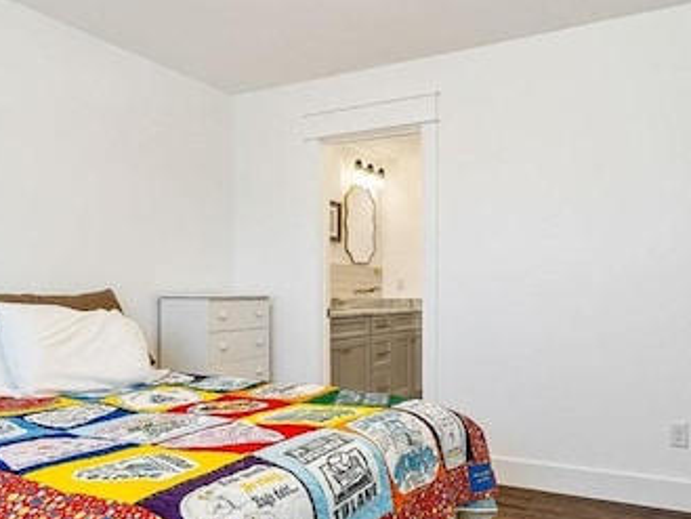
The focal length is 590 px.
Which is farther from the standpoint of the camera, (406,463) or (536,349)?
(536,349)

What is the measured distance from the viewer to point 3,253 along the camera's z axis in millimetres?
2848

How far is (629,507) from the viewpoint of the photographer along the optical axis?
9.19 feet

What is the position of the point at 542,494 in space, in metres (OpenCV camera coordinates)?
(1.05, 1.24, 3.02)

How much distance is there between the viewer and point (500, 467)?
10.5 feet

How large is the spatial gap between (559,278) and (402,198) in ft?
9.99

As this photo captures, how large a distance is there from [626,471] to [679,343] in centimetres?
70

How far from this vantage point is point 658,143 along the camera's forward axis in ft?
9.49

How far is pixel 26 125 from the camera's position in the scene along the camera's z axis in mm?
2970

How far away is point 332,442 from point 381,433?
0.63 feet

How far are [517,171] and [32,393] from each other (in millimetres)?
2541

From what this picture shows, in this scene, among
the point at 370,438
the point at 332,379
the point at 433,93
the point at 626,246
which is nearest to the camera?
the point at 370,438

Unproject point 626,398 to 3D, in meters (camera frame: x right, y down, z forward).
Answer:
(1.42, 0.70, 2.90)

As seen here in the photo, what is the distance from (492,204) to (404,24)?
41.7 inches

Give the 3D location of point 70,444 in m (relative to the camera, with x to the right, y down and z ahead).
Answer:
(-0.71, 0.48, 1.55)

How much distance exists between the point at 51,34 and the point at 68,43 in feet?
0.30

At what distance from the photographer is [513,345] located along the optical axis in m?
3.22

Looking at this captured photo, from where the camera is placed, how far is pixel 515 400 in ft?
10.5

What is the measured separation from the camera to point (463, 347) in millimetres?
3364

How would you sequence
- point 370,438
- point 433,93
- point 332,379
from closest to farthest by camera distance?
point 370,438
point 433,93
point 332,379

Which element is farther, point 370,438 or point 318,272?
point 318,272

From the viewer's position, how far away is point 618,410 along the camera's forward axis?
2.91m

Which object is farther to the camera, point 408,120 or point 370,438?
point 408,120
